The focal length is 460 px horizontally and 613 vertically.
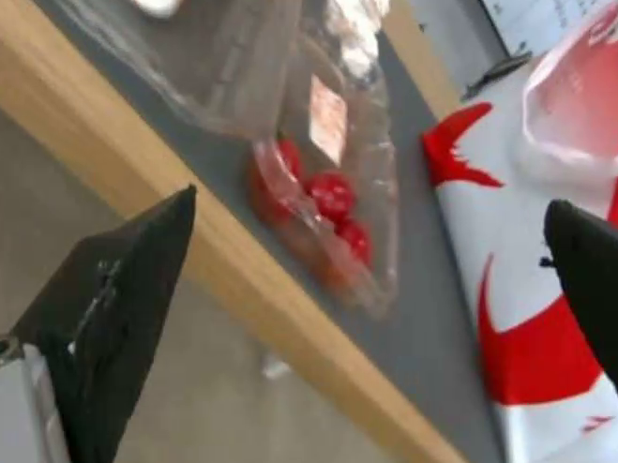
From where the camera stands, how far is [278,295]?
0.218 meters

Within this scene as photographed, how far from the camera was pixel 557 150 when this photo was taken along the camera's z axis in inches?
12.58

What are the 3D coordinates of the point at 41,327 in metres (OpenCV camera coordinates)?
(-0.045, 0.012, 0.080)

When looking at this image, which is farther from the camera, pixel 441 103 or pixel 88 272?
pixel 441 103

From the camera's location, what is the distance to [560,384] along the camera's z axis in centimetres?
33.1

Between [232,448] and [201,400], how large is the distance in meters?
0.115

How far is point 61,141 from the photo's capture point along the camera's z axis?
0.559 ft

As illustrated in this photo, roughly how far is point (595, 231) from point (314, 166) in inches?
6.96

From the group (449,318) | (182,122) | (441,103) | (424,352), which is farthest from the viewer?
(441,103)

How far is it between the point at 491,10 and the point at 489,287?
9.596 ft

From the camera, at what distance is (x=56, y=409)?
3.05 inches

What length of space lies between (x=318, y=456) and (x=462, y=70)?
2643 millimetres

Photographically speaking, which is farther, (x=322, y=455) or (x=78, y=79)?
(x=322, y=455)

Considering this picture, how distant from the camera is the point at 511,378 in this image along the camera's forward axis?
0.353 m

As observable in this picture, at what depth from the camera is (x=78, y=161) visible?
17.5cm

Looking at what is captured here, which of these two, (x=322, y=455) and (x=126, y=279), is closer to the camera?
(x=126, y=279)

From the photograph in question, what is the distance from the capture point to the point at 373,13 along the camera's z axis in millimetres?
394

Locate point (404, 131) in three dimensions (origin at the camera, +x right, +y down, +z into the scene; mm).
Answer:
(103, -80, 478)

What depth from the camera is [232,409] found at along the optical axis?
1136 mm

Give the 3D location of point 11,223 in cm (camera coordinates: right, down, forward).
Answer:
(-56.2, -1.2, 88.8)

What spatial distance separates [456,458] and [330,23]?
0.266 m

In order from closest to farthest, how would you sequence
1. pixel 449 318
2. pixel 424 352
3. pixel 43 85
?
pixel 43 85 < pixel 424 352 < pixel 449 318

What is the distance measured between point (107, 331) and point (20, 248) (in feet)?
3.097
